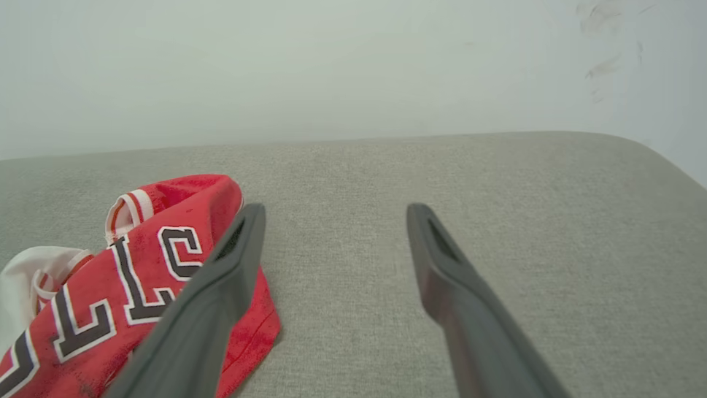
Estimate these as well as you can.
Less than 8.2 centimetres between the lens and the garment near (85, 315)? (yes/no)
no
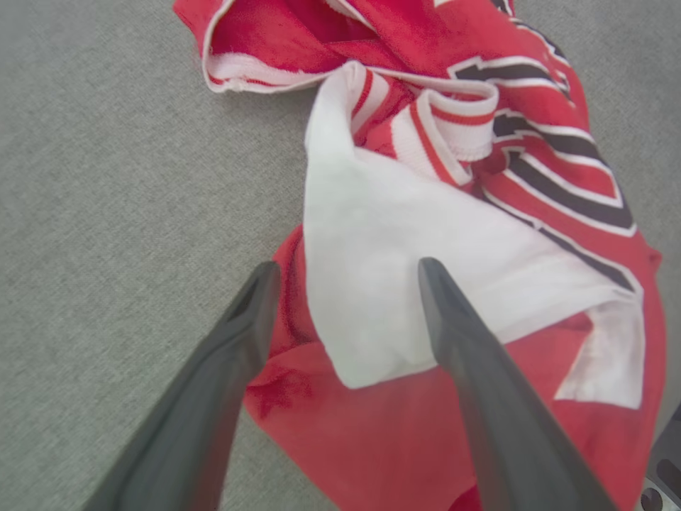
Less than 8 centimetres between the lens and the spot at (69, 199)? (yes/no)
no
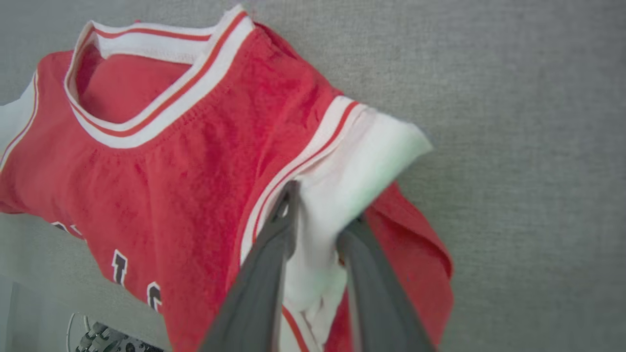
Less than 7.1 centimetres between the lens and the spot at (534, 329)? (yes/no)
no
